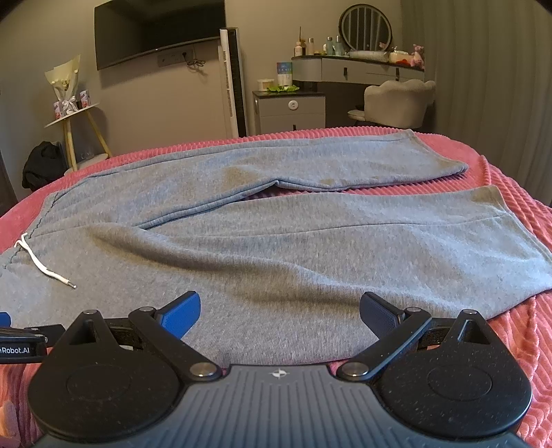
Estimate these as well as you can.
What distance separates the tower fan at pixel [233, 82] from the camera? Answer in cm.
Answer: 142.5 cm
How far apart, point to point, are the grey cabinet at pixel [292, 110] and the chair at pixel [396, 102]? Answer in cm.
Answer: 63.3 cm
Compute the depth of the spot at [76, 292] in camera coordinates. Answer in cm.
Answer: 22.7 cm
Checking: how far is the grey cabinet at pixel [292, 110] from my camera right now? Answer in cm.
Answer: 143.6 cm
